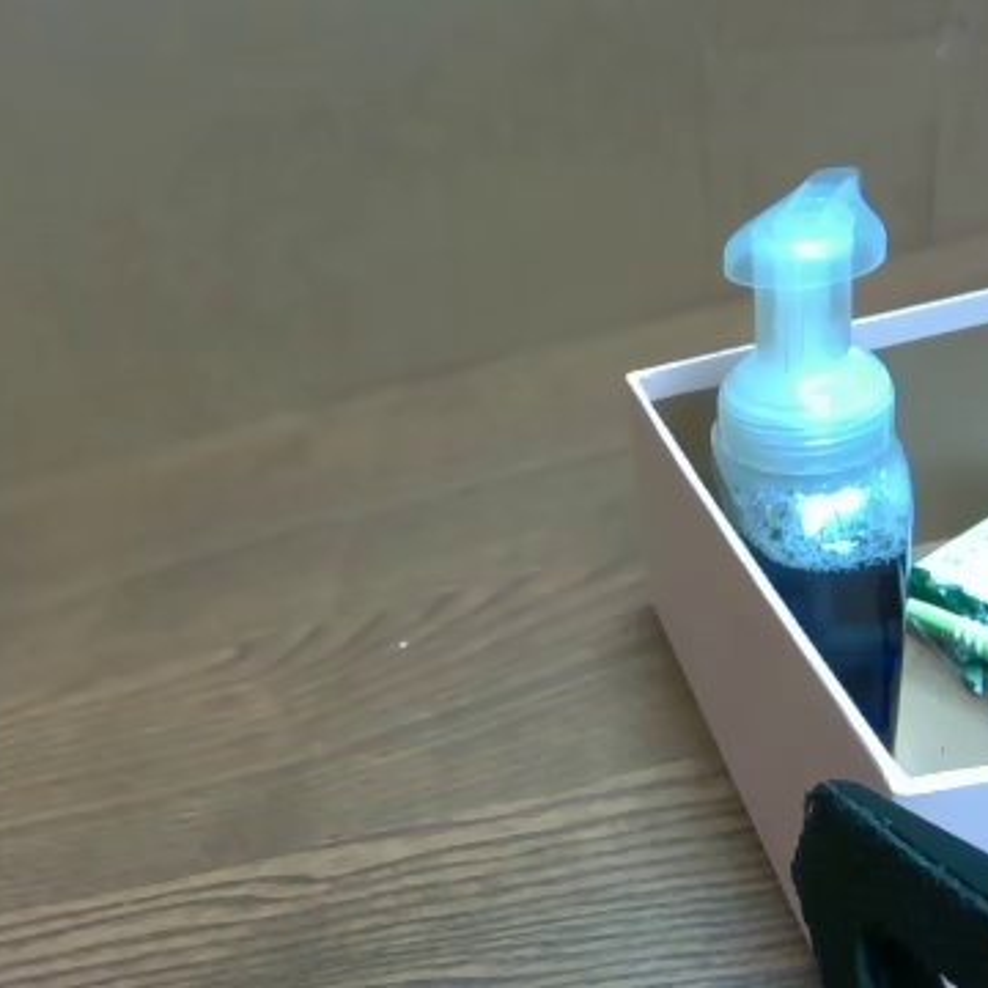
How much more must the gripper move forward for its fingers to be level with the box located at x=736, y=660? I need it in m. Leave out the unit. 0.126
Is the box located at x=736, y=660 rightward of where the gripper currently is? yes
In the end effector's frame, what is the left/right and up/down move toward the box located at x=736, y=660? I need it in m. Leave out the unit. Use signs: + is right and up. 0.100, -0.073
